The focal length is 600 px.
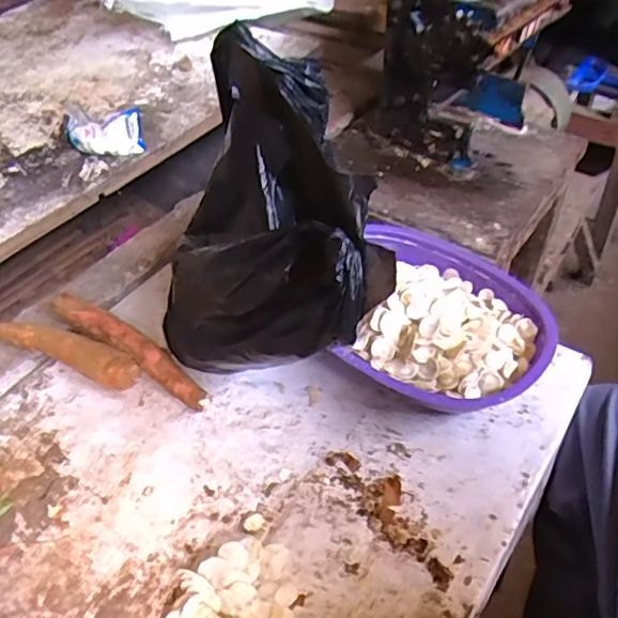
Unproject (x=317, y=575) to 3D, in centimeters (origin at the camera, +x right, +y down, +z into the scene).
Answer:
(0.7, 23.7, 53.4)

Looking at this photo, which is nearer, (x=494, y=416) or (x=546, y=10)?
(x=494, y=416)

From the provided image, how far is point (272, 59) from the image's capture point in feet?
1.587

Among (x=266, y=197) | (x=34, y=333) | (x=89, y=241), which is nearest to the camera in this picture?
(x=266, y=197)

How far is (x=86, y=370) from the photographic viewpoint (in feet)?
2.242

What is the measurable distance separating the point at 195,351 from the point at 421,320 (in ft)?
0.785

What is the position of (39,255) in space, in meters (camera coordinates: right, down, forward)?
(-0.756, -0.151, 1.684)

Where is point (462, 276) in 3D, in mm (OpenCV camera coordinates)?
(184, -39, 722)

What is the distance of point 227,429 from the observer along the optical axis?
0.652m

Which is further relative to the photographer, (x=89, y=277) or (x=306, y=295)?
(x=89, y=277)

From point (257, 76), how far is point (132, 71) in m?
0.804

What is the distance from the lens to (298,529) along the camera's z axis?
1.854 ft

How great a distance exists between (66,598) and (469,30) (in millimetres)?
758

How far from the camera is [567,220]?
128.4 cm

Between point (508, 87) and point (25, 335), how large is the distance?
78.7 centimetres

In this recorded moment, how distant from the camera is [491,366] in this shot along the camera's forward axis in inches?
24.19

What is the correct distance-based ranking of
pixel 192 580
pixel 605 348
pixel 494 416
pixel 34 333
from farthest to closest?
pixel 605 348 > pixel 34 333 > pixel 494 416 > pixel 192 580

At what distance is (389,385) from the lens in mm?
599

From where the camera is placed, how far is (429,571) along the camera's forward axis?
0.532 metres

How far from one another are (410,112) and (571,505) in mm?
586

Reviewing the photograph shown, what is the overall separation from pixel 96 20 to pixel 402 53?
2.845ft

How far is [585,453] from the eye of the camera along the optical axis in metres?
0.640
